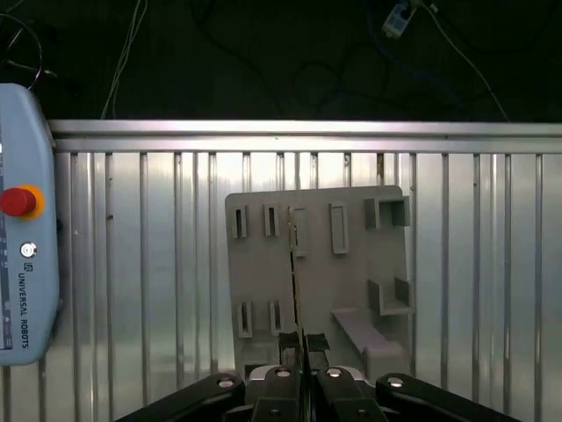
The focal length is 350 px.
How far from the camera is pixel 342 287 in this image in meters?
0.404

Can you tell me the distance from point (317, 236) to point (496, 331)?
0.826ft

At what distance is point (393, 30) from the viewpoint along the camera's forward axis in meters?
1.242

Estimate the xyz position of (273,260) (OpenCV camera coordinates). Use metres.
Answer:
(-0.008, 0.052, 0.401)

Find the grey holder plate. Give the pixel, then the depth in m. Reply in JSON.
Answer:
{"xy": [351, 265], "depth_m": 0.405}

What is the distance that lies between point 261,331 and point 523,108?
139.2cm

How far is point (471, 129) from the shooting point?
0.417 meters

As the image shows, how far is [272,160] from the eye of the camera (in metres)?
0.409

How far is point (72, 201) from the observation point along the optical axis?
0.400m

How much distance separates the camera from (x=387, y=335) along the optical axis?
0.407 metres

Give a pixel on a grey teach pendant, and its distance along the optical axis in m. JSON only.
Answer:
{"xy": [26, 247], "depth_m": 0.357}

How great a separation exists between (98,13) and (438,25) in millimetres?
1220

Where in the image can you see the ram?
[294, 265]

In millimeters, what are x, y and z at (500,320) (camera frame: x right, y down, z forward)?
(268, 128, 420)

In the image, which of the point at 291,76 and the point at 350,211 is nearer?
the point at 350,211

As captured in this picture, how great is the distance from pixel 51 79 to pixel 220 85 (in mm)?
585

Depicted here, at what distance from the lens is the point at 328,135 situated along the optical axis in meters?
0.416

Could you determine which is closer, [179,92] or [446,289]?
[446,289]

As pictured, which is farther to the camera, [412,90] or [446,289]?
[412,90]

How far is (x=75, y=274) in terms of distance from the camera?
0.401 meters
